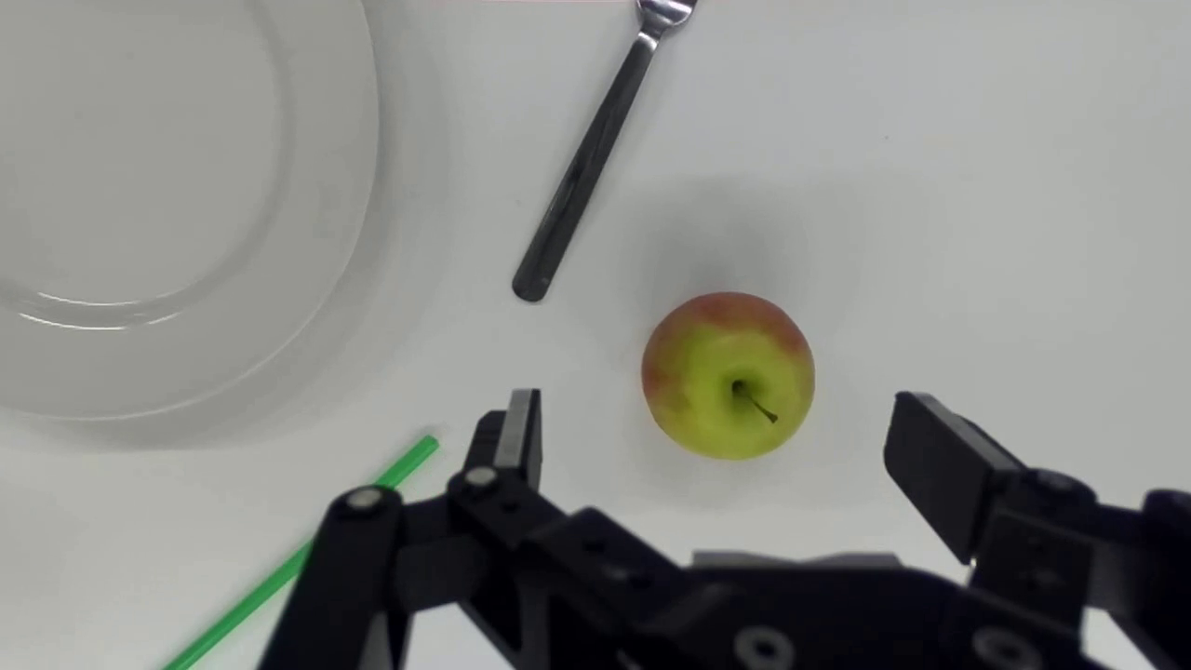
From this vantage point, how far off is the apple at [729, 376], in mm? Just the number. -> 236
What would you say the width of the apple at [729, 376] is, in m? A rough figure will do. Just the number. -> 0.06
